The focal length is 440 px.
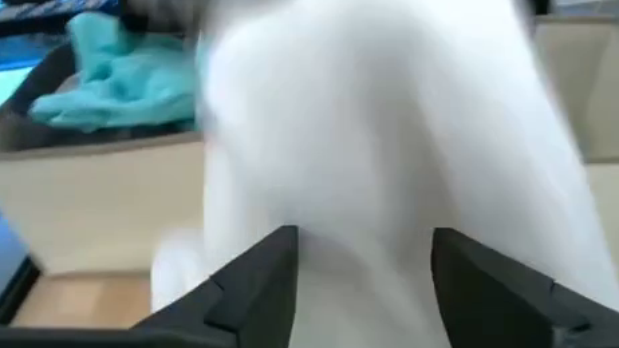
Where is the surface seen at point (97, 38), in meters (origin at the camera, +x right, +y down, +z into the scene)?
(-0.240, -0.154, 0.490)

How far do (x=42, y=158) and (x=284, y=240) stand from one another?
0.44 meters

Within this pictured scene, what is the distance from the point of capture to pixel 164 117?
43.5 centimetres

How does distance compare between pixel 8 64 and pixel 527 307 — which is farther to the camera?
pixel 8 64

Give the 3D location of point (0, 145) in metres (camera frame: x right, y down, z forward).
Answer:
(-0.337, -0.031, 0.473)

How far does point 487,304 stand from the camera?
0.246 feet

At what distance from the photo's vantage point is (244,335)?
0.06m

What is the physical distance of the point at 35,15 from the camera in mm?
1878

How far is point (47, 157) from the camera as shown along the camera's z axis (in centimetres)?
43.8

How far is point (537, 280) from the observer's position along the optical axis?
74 millimetres

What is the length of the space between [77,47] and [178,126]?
16.3cm

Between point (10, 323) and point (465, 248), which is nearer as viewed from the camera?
point (465, 248)

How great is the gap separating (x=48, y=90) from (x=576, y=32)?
2.233ft

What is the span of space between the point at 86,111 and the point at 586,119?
64.4cm

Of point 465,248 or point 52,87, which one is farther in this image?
point 52,87

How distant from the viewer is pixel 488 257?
84 millimetres

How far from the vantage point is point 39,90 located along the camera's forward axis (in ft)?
1.78

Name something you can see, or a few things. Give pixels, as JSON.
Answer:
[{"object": "white fabric", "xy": [391, 129]}]
